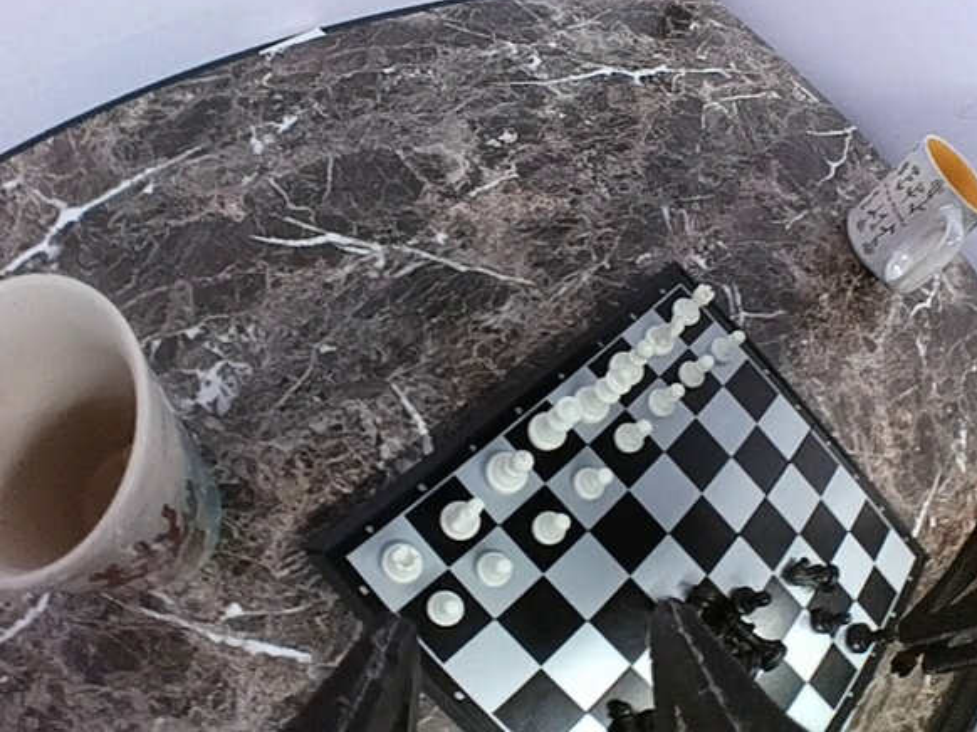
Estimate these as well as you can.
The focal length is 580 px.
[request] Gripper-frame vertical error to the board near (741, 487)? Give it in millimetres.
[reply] down 117
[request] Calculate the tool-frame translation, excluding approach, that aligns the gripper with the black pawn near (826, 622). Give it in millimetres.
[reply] right 170, down 173
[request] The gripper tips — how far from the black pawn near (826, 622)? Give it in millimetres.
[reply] 269
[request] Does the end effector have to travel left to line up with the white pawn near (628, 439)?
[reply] no
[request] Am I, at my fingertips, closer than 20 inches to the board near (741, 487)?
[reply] yes
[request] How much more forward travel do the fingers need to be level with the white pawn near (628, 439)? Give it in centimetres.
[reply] 18.1
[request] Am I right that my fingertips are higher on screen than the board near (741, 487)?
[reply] no
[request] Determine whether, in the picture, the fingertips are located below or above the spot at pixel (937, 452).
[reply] below
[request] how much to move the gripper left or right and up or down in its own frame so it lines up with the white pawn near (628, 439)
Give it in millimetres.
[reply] right 51, down 82
